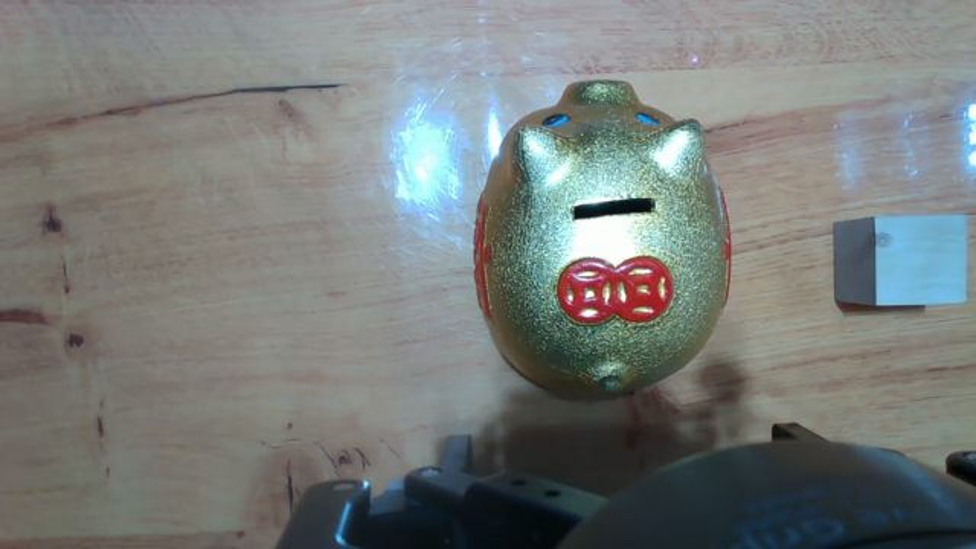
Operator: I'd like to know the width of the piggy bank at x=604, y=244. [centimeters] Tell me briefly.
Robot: Maybe 12 cm.
